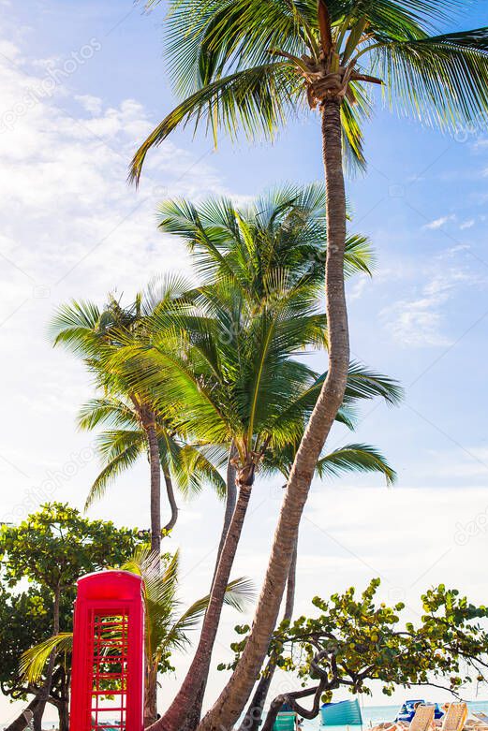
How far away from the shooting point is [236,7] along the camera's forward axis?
442 inches

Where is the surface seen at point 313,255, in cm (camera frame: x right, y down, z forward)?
(157, -251, 1739)

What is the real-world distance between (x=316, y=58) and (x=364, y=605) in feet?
31.8

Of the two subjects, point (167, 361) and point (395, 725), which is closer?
point (167, 361)

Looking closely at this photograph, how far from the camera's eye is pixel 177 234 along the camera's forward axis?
64.4ft

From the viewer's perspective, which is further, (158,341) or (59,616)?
(59,616)

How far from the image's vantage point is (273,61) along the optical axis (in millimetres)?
12141

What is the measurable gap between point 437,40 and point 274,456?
9.42 meters

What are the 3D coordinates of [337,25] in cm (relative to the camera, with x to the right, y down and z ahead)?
(140, -510, 1141)

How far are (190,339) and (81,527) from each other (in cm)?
1070

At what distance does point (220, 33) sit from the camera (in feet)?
38.8

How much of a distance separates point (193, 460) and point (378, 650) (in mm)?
8039

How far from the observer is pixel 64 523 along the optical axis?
21.6m

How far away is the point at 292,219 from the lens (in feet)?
56.4

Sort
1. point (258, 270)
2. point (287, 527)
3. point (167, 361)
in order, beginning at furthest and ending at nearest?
point (258, 270), point (167, 361), point (287, 527)

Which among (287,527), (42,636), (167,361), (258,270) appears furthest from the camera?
(42,636)

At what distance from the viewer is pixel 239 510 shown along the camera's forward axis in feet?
41.0

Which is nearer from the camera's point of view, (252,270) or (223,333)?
(223,333)

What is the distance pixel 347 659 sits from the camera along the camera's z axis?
14278mm

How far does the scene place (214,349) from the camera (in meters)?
12.8

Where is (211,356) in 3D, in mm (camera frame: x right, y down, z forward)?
(-544, -156, 12711)

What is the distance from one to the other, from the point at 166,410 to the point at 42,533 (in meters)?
9.68

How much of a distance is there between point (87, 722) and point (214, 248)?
1137cm
